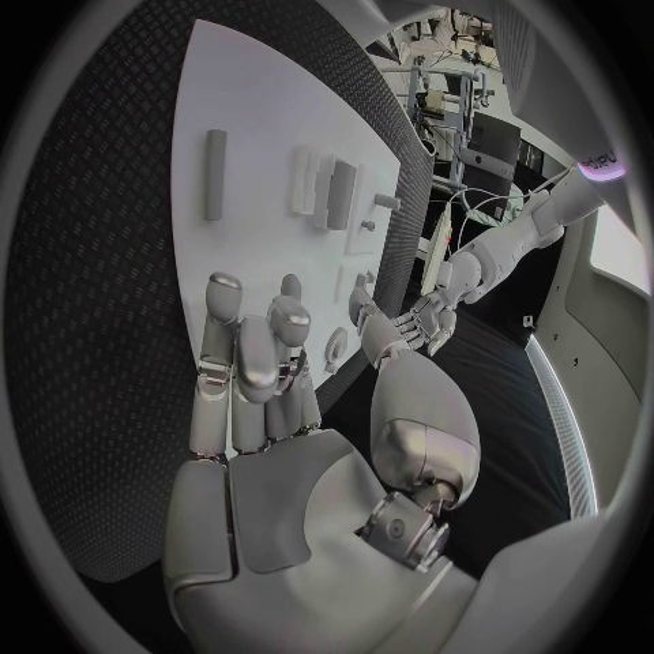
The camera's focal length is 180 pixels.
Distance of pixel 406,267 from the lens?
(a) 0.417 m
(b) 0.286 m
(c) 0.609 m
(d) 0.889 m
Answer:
c
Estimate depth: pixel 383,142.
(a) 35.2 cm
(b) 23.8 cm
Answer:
b
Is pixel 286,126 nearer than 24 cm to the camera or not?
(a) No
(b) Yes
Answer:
b
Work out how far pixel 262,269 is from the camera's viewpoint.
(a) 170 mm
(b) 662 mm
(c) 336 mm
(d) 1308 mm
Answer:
a
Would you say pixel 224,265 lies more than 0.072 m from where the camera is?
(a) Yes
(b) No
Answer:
a
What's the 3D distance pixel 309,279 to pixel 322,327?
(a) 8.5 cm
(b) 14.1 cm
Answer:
a
